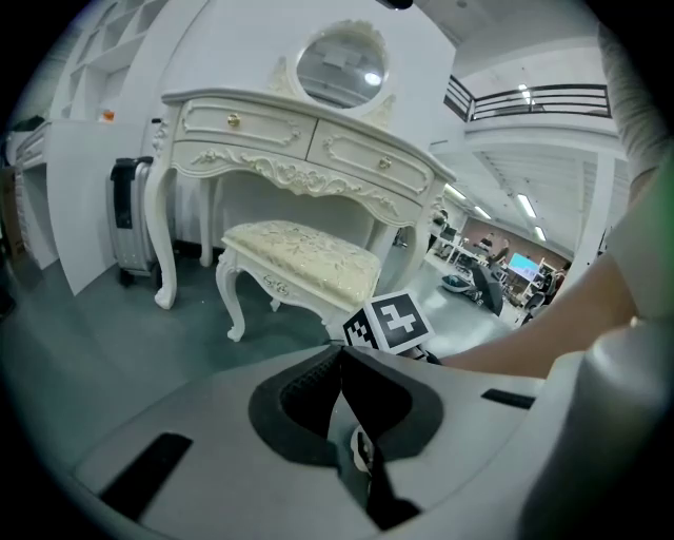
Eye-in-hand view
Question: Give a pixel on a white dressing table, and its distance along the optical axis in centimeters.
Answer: [306, 138], 33.7 cm

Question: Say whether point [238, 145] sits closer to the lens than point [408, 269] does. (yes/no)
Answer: Yes.

